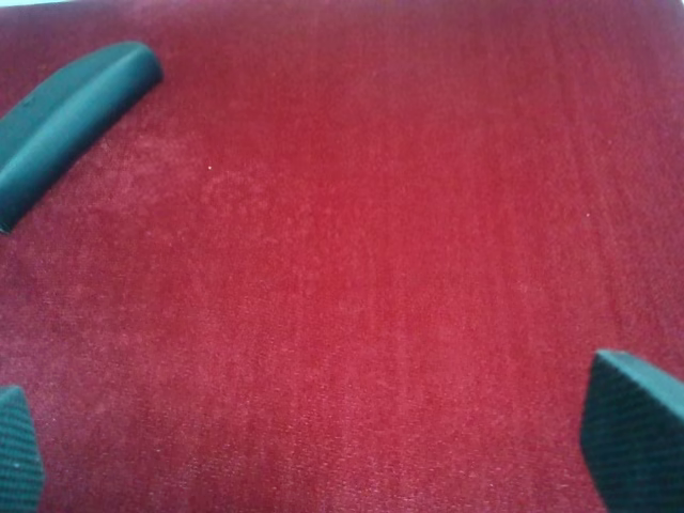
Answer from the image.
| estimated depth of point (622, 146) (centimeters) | 48 |
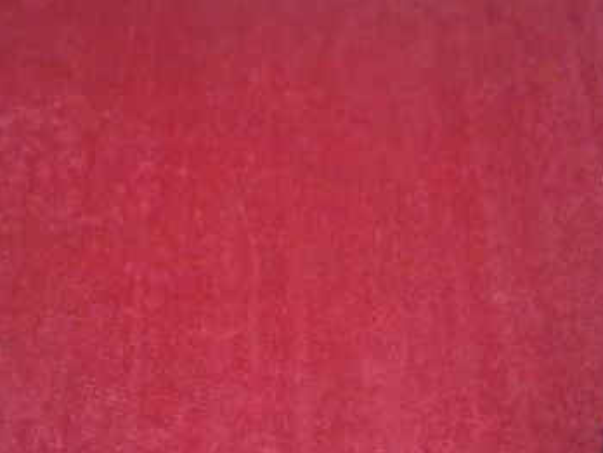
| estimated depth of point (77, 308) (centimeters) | 42 |
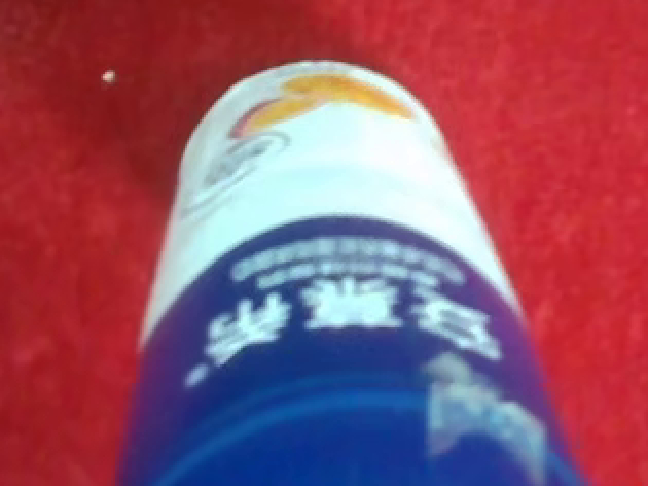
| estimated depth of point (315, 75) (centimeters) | 23 |
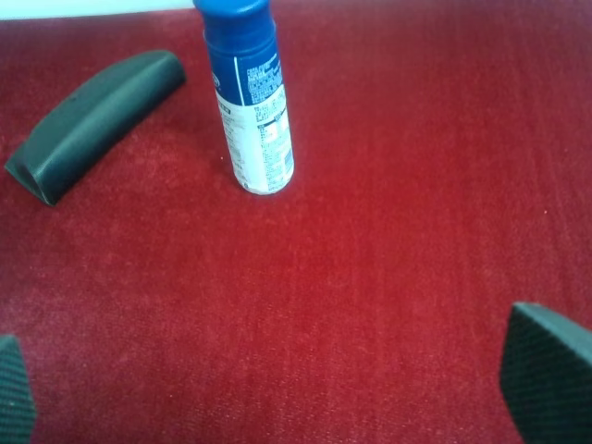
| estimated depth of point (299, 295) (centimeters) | 42 |
